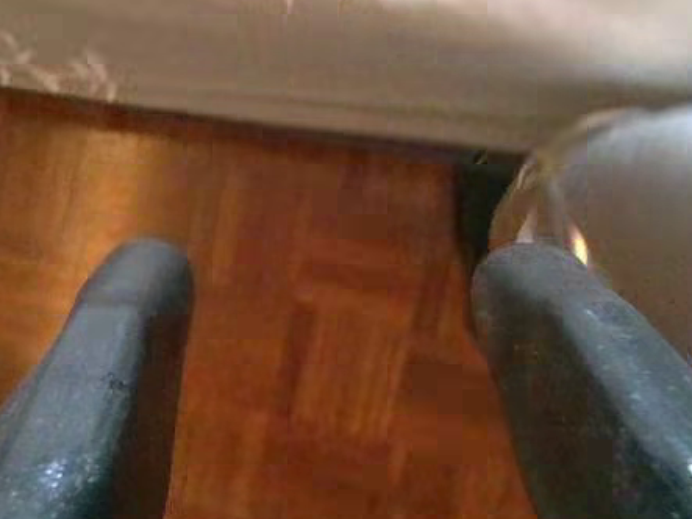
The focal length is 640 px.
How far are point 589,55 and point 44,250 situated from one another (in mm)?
661

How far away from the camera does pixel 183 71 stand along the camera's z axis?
357 millimetres

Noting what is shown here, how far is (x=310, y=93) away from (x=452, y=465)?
1.596 ft

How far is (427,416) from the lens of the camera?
692mm

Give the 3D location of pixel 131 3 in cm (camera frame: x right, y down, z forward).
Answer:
(-10.3, -12.3, 28.8)

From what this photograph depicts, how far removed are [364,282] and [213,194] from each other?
0.640ft

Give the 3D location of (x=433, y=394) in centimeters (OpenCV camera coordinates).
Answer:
(9.3, 14.5, 69.0)

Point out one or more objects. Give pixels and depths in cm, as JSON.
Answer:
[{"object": "floor", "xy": [288, 335], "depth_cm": 69.9}]

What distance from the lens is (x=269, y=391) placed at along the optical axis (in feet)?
2.321

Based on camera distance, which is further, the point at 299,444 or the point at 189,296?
the point at 299,444

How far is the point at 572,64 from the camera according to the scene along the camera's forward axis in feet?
0.858

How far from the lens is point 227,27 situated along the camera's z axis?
290 mm

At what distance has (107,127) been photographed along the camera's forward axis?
69.9cm

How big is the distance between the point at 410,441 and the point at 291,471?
139mm

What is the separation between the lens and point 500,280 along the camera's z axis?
0.099 meters

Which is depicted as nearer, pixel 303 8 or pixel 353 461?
pixel 303 8

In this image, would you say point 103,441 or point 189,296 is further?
point 189,296

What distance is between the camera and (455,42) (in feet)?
0.863
